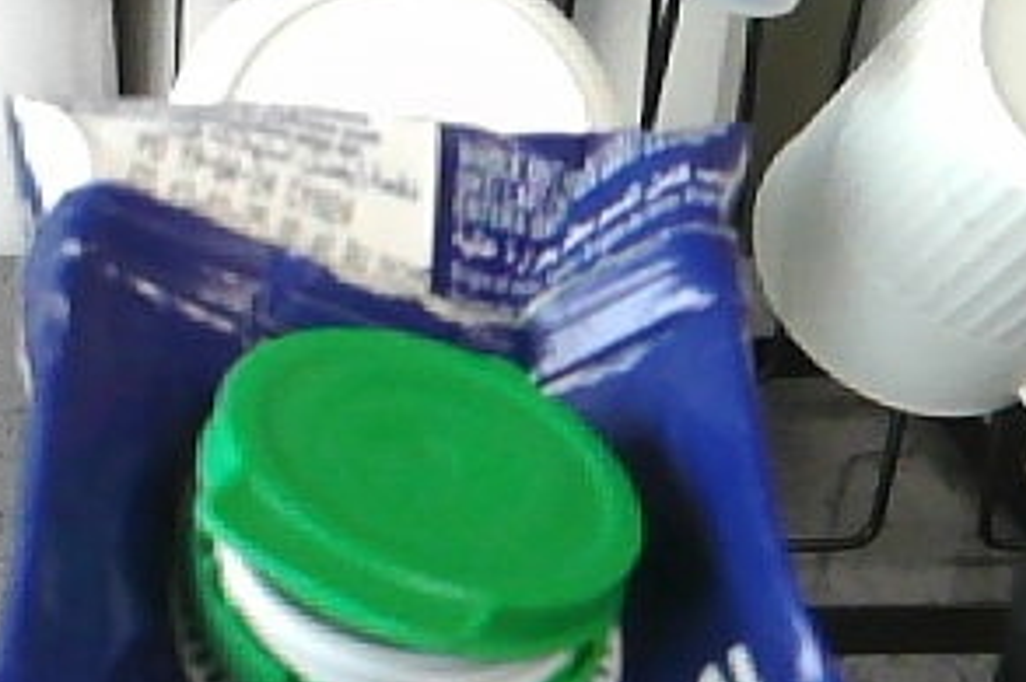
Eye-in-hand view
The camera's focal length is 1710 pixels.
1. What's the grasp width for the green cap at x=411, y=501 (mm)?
It's about 29 mm across.
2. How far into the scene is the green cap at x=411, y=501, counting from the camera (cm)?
11.1 cm or so.
